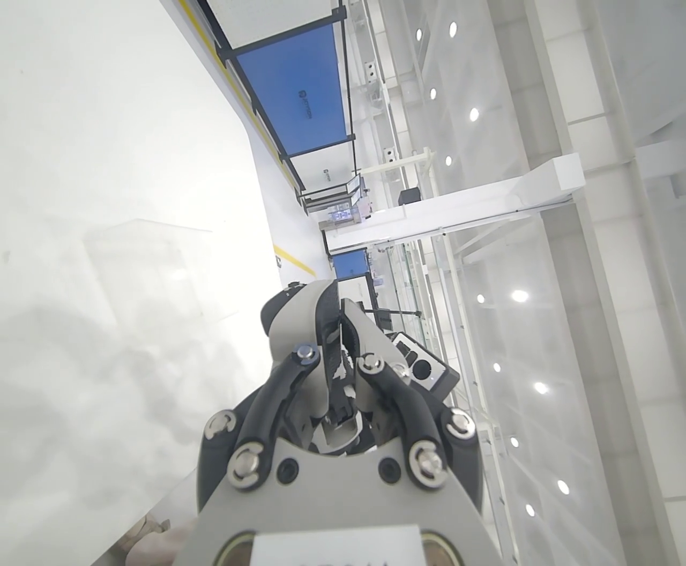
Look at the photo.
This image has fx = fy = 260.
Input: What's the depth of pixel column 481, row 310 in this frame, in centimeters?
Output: 451.6 cm
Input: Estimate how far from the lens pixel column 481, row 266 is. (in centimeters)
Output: 437.5 cm
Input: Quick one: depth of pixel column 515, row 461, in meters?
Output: 4.348 m
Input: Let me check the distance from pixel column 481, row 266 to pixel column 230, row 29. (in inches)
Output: 177.9 in
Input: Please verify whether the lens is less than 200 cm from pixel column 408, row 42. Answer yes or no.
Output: no
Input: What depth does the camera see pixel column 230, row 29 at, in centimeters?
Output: 166.5 cm
